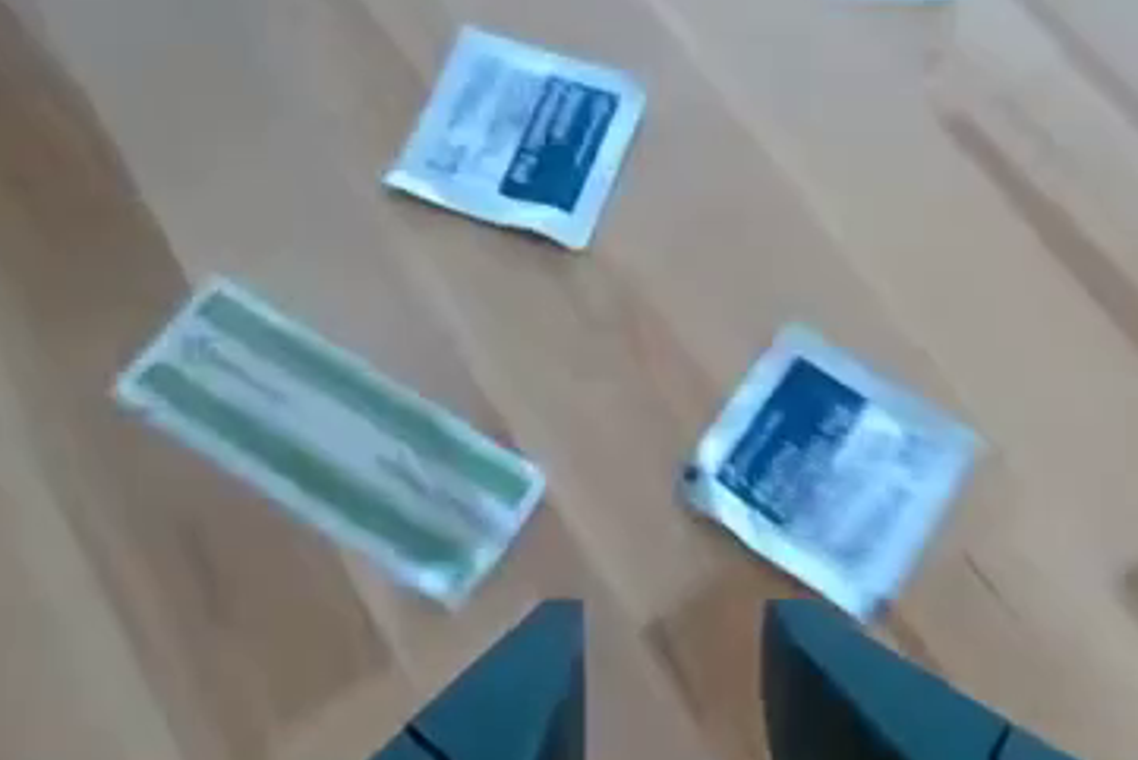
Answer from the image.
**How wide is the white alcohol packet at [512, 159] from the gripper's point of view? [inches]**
1.9 inches

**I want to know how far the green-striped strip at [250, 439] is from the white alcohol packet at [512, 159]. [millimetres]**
91 millimetres

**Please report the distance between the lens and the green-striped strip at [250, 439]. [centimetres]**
21.7 centimetres

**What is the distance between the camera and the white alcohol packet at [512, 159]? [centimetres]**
24.6 centimetres

